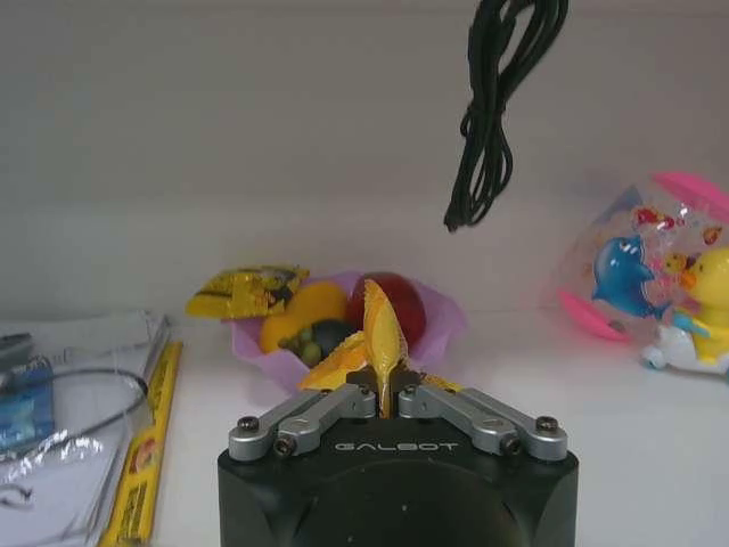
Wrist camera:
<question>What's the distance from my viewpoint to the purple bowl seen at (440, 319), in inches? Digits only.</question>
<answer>16.2</answer>
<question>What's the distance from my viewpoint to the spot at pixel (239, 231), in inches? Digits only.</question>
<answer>19.2</answer>
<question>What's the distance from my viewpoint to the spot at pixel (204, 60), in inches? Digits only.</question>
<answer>17.0</answer>
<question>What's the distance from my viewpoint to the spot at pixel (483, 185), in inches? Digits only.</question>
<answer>10.4</answer>
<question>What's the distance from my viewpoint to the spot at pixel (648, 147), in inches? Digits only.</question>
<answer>19.7</answer>
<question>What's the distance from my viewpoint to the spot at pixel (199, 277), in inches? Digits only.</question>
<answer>19.6</answer>
